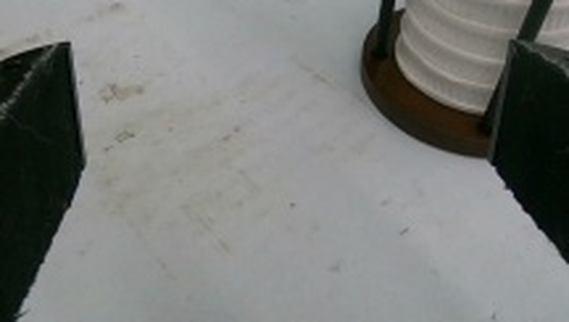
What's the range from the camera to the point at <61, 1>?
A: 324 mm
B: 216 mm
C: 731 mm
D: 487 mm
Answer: A
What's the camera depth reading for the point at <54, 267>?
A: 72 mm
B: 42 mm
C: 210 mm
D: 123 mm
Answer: C
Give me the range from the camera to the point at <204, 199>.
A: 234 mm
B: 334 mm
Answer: A
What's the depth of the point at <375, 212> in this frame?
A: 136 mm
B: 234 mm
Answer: B
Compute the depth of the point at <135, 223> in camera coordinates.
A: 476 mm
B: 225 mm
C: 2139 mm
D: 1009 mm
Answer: B
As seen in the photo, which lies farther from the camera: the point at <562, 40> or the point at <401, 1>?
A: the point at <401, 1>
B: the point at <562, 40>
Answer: A
